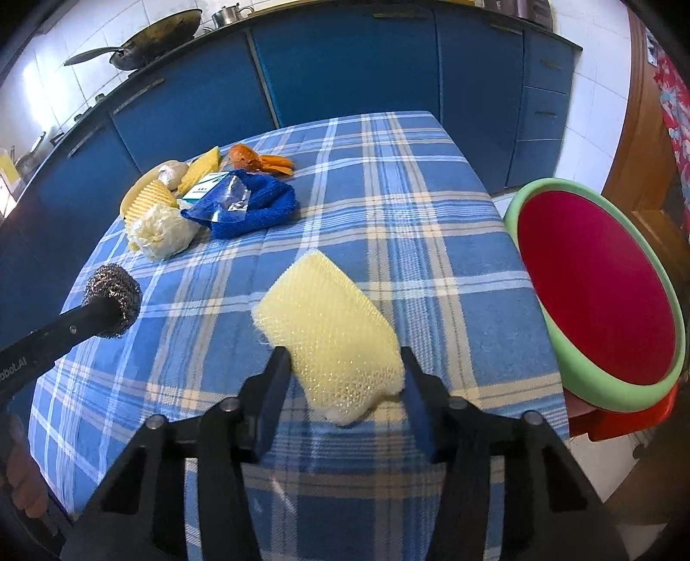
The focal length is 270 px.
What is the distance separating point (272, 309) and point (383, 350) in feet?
0.20

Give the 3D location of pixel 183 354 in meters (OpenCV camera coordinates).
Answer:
(-0.106, 0.046, 0.149)

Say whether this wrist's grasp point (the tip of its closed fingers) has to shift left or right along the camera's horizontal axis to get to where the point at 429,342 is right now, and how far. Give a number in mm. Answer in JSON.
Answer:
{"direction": "right", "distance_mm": 43}

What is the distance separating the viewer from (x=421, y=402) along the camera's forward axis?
0.265ft

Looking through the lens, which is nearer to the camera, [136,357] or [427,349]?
[427,349]

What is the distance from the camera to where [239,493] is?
0.04m

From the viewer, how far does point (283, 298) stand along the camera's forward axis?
13.3 centimetres

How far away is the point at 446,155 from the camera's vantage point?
23.4cm

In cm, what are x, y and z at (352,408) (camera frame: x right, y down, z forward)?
(0.4, 5.3, 10.5)

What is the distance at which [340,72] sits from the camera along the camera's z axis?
481 millimetres

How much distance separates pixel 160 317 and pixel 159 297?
0.077 feet

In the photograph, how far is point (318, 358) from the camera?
0.11 m

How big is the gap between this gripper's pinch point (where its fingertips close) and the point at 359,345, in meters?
0.02

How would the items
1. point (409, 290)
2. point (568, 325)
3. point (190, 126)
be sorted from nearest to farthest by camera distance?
point (409, 290) < point (568, 325) < point (190, 126)

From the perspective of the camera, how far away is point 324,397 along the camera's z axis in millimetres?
106

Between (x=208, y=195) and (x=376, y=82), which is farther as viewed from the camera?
(x=376, y=82)

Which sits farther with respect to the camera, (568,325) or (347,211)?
(568,325)

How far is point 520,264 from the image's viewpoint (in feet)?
0.47

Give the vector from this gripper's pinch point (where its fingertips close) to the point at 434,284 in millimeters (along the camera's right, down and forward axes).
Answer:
(52, -37, 19)

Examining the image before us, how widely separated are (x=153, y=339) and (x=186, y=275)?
61 millimetres

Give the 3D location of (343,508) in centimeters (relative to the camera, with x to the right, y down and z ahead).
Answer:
(0.0, 9.9, 8.6)

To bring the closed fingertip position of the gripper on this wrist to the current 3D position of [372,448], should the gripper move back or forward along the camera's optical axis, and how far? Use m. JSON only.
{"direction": "back", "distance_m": 0.027}

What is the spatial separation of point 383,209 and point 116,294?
0.20 m

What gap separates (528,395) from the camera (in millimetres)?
99

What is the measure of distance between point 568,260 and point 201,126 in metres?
0.76

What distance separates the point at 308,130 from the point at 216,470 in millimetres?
392

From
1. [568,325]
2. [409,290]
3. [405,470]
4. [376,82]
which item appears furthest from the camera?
[376,82]
